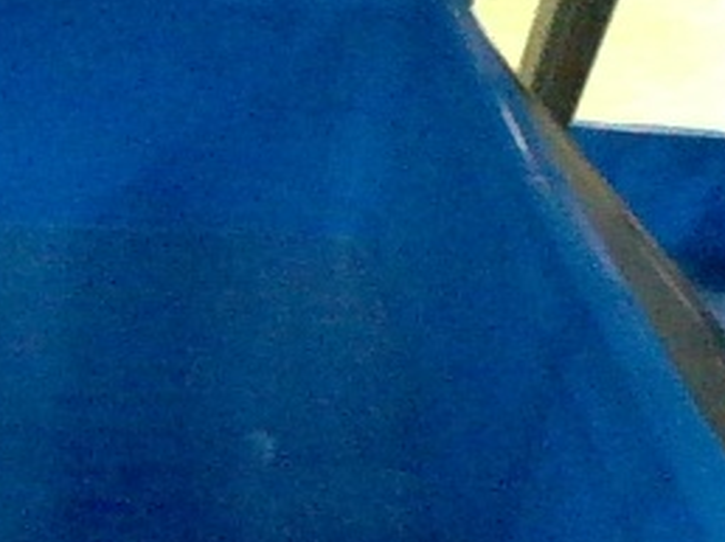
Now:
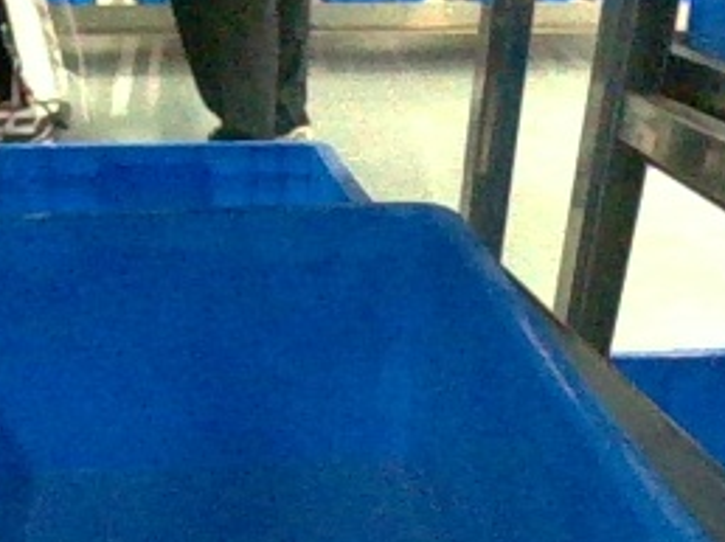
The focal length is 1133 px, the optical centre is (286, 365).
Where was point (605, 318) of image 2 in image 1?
[574, 87]
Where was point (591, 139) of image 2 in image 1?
out of view
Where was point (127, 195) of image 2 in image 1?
out of view
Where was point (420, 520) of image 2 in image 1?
[359, 314]
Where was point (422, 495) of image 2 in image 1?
[364, 285]
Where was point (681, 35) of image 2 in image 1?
out of view
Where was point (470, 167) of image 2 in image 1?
out of view
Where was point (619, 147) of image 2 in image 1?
out of view
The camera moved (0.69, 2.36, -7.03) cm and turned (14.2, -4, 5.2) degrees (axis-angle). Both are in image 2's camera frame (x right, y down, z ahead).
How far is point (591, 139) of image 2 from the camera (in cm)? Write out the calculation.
In image 1: out of view, so can't triangulate
Depth ~ 105.3 cm
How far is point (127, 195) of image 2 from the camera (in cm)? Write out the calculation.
In image 1: out of view, so can't triangulate
Depth ~ 109.2 cm
